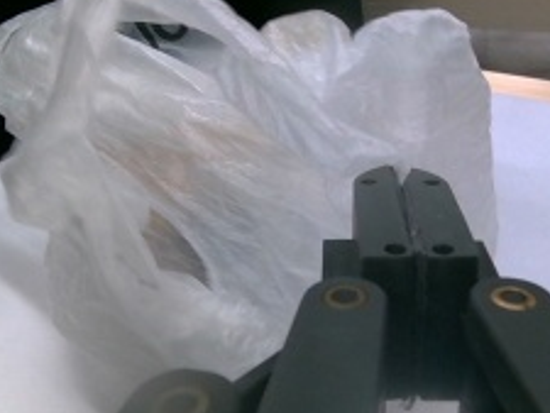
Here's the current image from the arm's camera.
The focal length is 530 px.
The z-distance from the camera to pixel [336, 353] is 6 centimeters.
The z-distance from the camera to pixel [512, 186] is 36 centimeters.
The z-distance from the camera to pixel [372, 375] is 6 centimeters.
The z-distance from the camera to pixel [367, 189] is 10 centimeters.
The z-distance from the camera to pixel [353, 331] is 6 centimeters.
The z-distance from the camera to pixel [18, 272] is 44 centimeters.
